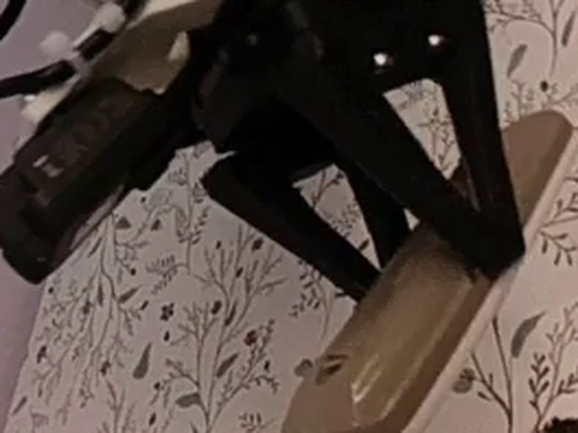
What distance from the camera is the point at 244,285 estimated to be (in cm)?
54.0

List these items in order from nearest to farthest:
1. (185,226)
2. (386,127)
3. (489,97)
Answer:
1. (386,127)
2. (489,97)
3. (185,226)

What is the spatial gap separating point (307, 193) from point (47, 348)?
0.34 meters

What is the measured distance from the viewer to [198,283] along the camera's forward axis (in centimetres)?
58.0

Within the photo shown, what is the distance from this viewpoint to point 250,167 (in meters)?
0.24

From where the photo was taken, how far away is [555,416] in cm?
33.0

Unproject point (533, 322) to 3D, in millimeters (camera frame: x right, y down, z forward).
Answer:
(122, 56, 363)

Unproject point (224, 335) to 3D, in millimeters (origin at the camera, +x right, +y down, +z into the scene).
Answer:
(-45, 85, 528)

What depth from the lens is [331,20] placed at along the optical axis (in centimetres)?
17.9

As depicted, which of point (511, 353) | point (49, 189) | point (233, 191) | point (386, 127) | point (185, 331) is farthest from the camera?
point (185, 331)

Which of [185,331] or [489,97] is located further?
[185,331]

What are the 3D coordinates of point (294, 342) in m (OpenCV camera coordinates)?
(0.004, 0.081, 0.477)

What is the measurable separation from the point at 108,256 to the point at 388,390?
1.860 feet

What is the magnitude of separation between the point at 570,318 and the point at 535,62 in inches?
6.80

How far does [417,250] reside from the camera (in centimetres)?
21.0

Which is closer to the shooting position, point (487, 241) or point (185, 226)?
point (487, 241)

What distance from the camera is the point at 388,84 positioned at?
0.621 feet

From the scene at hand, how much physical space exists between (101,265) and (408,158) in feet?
1.86

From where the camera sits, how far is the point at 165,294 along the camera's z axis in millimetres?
608

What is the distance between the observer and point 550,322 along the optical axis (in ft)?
1.17

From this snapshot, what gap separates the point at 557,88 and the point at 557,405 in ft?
0.62

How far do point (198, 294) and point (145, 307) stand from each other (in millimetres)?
66

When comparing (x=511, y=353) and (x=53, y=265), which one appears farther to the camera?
(x=511, y=353)
